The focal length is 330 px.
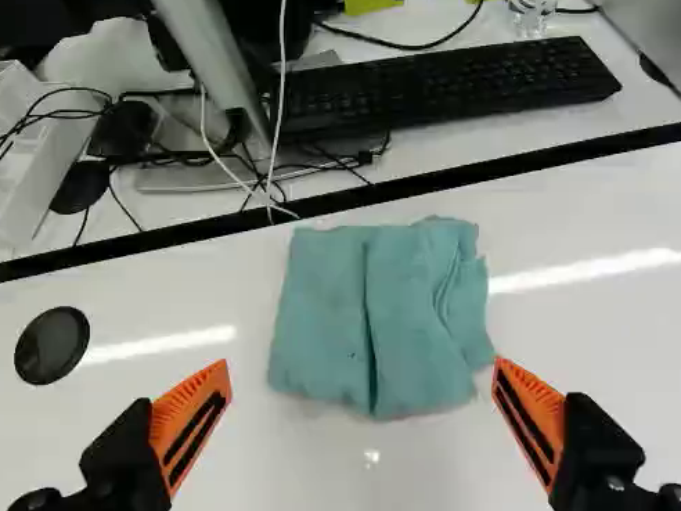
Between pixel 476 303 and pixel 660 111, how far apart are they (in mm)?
370

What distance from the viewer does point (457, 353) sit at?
29.8 centimetres

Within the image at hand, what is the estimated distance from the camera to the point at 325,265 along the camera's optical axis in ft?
1.17

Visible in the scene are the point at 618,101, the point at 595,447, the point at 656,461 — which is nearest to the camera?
the point at 595,447

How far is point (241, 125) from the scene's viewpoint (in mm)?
400

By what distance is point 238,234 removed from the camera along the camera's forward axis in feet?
1.36

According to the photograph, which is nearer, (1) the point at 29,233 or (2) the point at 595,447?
(2) the point at 595,447

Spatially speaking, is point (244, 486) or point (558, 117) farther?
point (558, 117)

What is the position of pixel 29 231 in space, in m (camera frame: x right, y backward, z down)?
(-0.394, -0.441, -0.028)

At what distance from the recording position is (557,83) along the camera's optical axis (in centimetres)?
42.1

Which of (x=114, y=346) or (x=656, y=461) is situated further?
(x=114, y=346)

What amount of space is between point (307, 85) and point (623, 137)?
0.41 metres

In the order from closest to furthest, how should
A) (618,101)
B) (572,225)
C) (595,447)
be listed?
(595,447) < (572,225) < (618,101)

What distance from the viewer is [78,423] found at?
0.33 m

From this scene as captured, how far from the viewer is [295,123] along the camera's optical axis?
433 mm

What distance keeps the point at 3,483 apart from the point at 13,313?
0.19 meters

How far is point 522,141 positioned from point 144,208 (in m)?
0.49

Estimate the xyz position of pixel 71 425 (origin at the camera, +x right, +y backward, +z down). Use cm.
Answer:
(-27.6, -33.0, 17.5)

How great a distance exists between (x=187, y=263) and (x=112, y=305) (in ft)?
0.31

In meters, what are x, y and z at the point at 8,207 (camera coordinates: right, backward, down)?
(-0.395, -0.416, -0.056)

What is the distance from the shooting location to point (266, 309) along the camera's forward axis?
363 mm

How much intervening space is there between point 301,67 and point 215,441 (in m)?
0.50

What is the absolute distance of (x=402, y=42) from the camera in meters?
0.53
